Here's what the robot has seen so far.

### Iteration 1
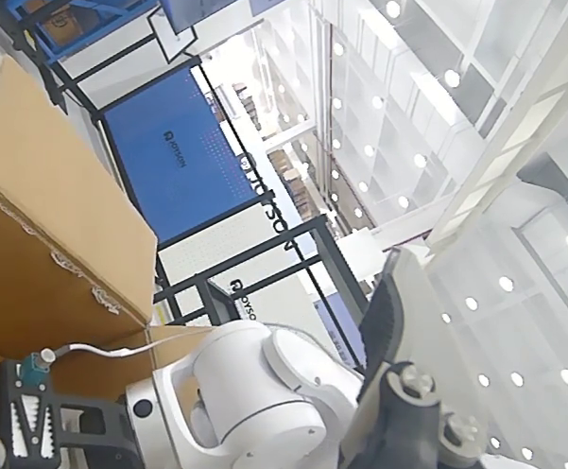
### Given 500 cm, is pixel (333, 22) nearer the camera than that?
no


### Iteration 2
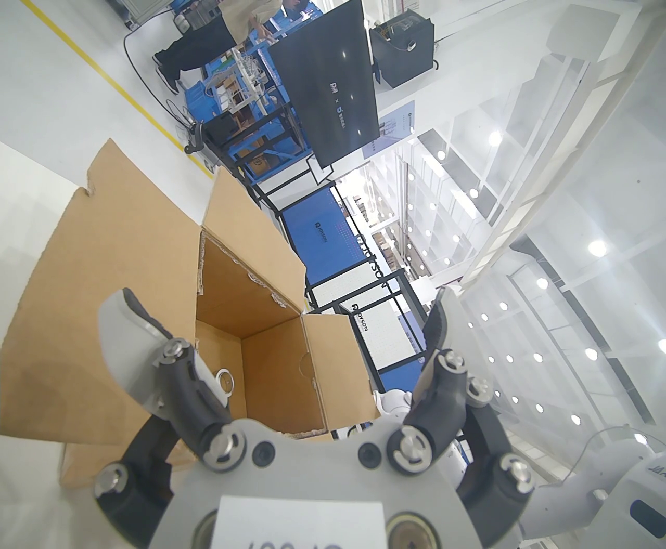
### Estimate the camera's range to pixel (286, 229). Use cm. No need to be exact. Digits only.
385

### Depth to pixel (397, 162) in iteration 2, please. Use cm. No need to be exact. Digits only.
643

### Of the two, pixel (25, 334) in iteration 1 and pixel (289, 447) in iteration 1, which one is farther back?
pixel (25, 334) in iteration 1

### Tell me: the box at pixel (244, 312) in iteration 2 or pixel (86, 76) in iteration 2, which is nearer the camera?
box at pixel (244, 312) in iteration 2

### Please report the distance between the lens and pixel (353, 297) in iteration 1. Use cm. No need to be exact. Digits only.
112

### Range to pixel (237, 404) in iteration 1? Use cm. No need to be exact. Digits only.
32

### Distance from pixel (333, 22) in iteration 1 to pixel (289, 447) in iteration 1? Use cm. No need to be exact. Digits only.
718

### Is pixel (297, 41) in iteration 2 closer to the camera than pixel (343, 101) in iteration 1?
yes

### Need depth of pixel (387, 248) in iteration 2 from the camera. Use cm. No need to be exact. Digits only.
684

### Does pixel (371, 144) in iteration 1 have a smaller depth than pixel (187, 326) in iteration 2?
no

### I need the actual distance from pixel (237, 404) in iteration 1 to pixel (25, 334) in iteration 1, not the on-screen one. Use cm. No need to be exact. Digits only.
26

